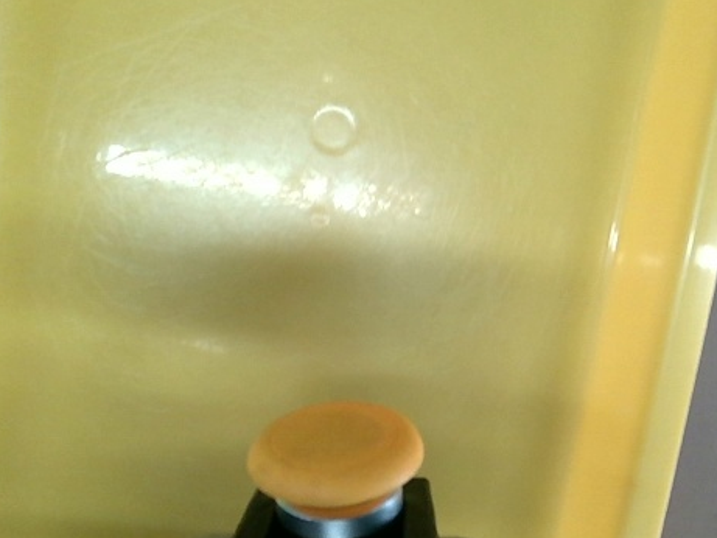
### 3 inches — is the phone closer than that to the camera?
not visible

### Give a pixel on the yellow-orange button, and its distance along the optical axis in inches.
[335, 456], 5 inches

